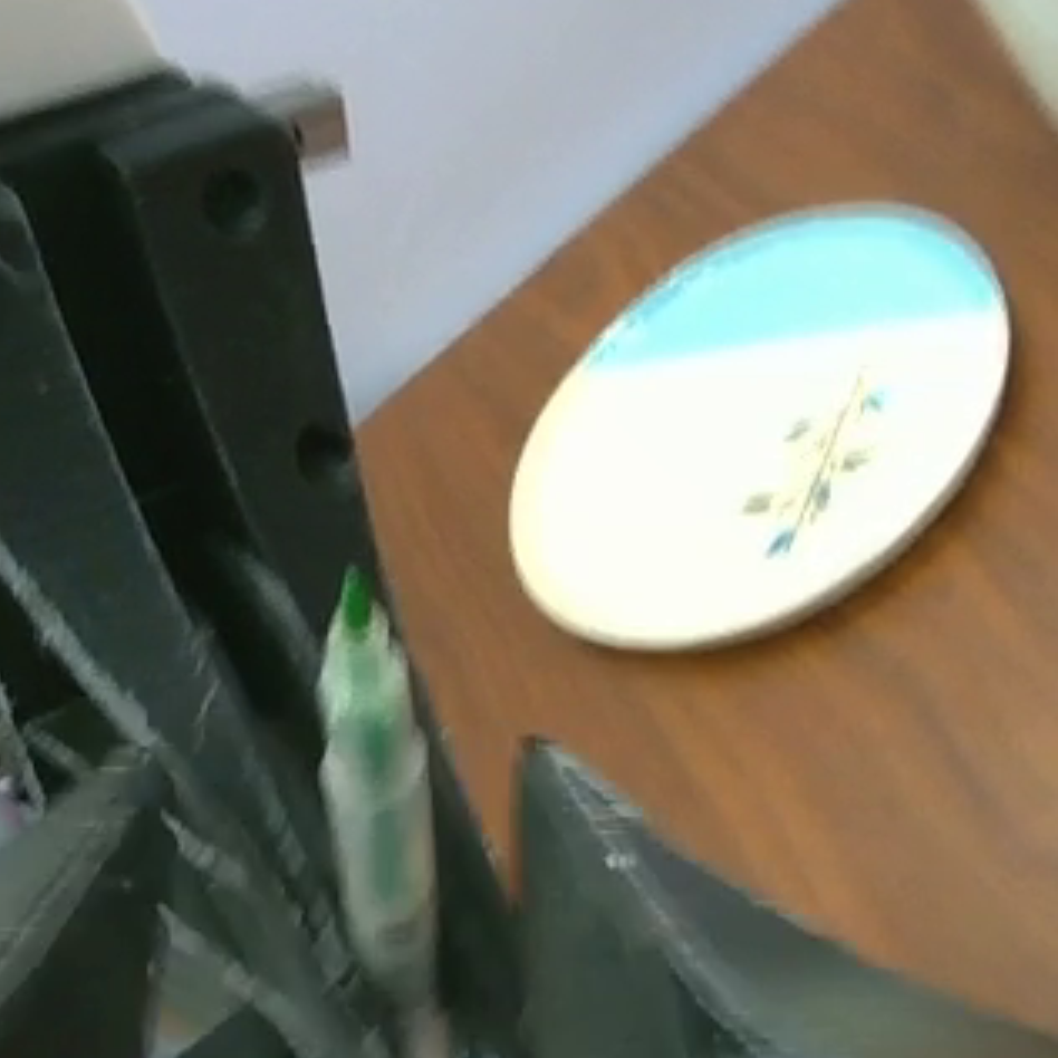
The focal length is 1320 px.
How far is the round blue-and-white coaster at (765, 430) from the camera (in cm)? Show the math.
Physical size ≈ 20.8 cm
Edges: (542, 607), (984, 254)
Size in pixels = √((984 - 542)² + (607 - 254)²) = 566 px
Depth = focal length × physical size / size in pixels = 1320 × 20.8 / 566 = 48.5 cm
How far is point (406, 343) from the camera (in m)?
0.735
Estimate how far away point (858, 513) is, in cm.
45.8
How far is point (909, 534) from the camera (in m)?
0.437
